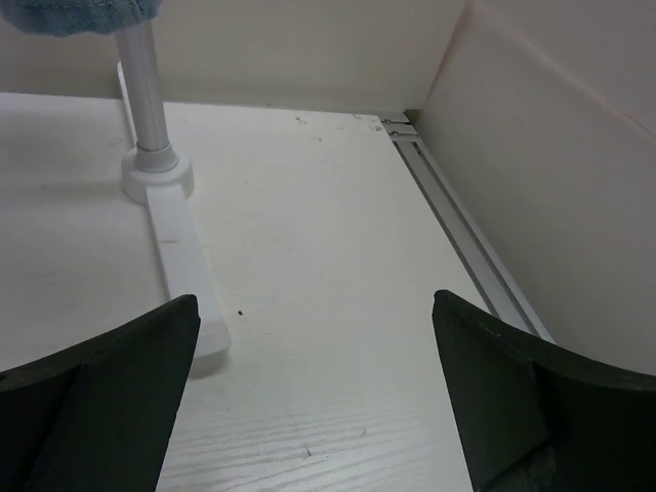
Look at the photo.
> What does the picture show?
A white surface with a pale upright pole on a flat white base, a bit of blue denim-like fabric at the top, and dark gripper fingers at the lower edges.
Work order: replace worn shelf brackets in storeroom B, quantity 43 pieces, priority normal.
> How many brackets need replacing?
43 pieces
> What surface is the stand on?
It stands on a flat white surface with a few small dark specks.
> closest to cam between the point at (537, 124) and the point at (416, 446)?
The point at (416, 446)
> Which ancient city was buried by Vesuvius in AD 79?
Pompeii
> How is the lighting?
The lighting is rather dim, with the lower corners very dark.
